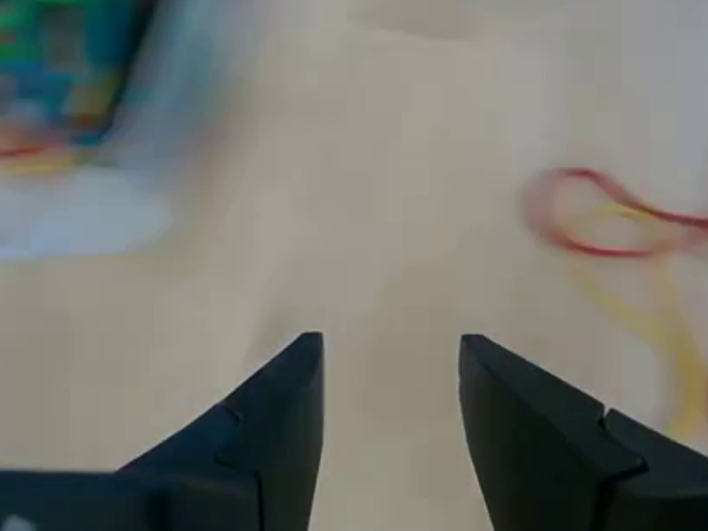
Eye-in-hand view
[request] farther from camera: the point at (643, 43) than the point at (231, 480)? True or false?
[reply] True.
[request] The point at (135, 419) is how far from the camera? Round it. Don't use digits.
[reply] Twenty-one centimetres.
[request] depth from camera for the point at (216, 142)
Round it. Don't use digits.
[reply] Twenty-two centimetres.
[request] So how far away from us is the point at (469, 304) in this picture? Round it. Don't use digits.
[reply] Twenty-one centimetres.
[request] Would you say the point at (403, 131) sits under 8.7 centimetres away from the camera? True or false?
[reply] False.
